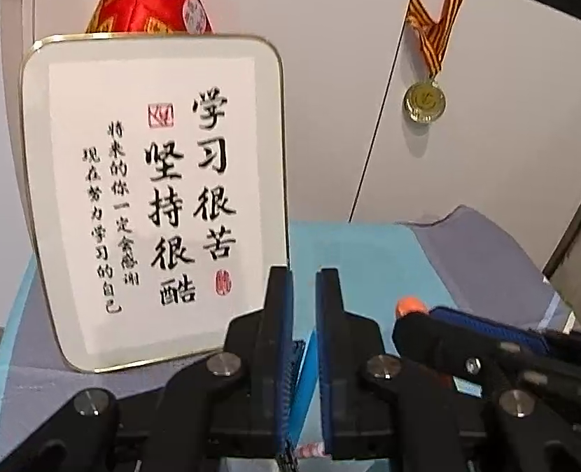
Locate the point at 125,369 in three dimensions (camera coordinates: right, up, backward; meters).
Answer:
(-0.127, -0.106, -0.305)

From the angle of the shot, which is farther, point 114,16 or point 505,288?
point 505,288

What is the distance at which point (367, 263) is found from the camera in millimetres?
454

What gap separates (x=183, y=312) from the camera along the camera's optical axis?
316 mm

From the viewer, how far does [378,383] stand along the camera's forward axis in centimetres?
7.9

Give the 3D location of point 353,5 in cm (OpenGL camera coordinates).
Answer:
(8.1, 29.9, -49.9)

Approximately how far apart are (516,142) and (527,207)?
17.2 centimetres

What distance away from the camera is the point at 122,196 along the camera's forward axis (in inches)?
10.83

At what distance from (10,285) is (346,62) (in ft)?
2.292

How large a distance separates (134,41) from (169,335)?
0.214 meters

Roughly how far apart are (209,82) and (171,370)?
21.7cm

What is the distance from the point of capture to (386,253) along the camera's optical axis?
474mm

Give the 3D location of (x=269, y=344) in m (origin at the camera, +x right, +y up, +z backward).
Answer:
(-0.005, -0.023, -0.089)

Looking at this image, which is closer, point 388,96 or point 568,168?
point 388,96

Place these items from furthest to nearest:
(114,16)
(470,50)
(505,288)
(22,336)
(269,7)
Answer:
(470,50)
(269,7)
(505,288)
(114,16)
(22,336)

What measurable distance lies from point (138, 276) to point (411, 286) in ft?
0.901

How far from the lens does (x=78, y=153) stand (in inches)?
10.01

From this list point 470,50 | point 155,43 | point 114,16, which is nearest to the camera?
point 155,43

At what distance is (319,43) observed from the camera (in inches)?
20.82

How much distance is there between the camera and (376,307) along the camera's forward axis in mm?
406

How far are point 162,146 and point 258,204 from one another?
0.086 m

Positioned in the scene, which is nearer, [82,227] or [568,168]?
[82,227]

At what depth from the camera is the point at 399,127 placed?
62.6 centimetres
